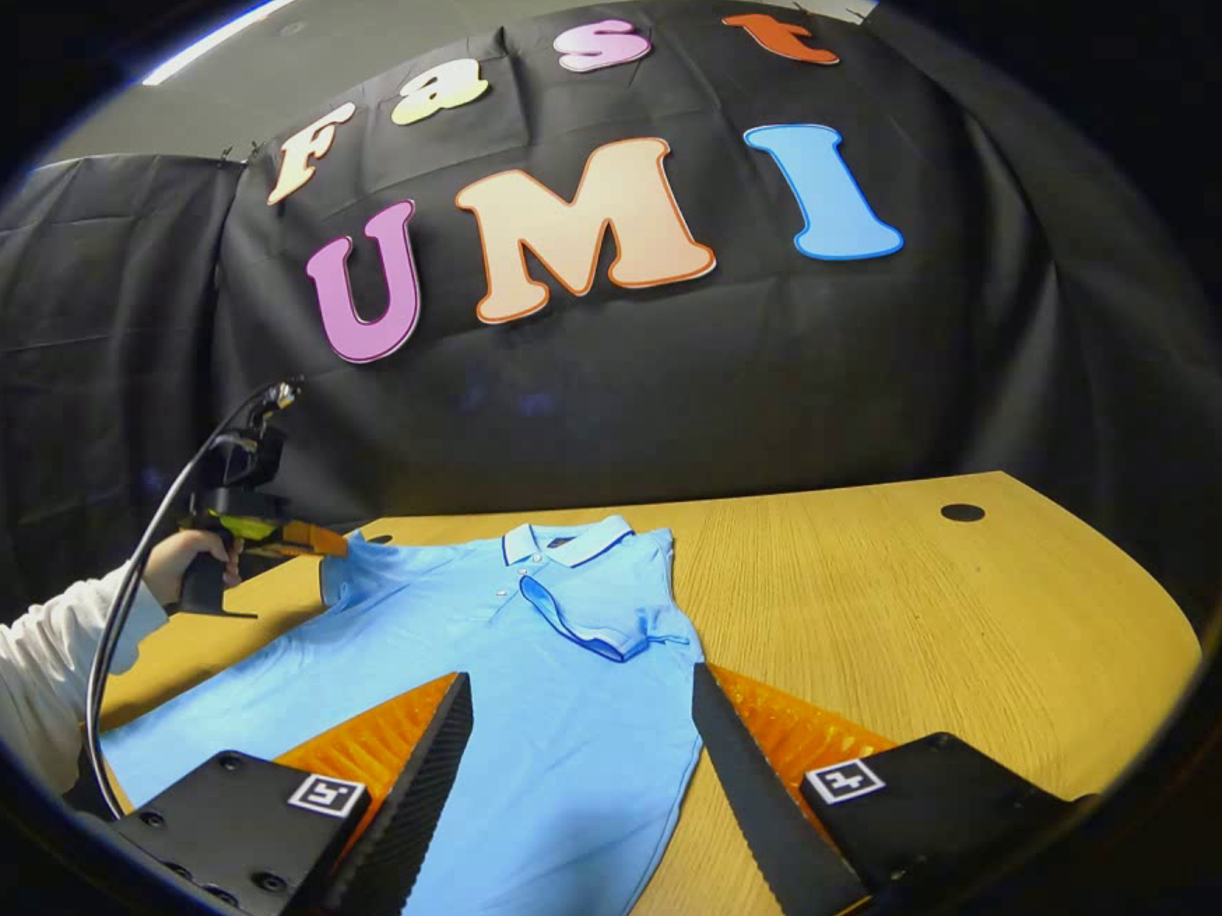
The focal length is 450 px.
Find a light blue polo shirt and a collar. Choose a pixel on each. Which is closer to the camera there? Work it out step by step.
Light blue polo shirt: at (537, 610), depth ~ 38.8 cm
Collar: at (593, 537), depth ~ 53.4 cm
Compare the depths: 38.8 < 53.4
Closer to the camera: light blue polo shirt
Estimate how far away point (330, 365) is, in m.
0.739
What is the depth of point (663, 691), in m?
0.257
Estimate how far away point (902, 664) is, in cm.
21.4
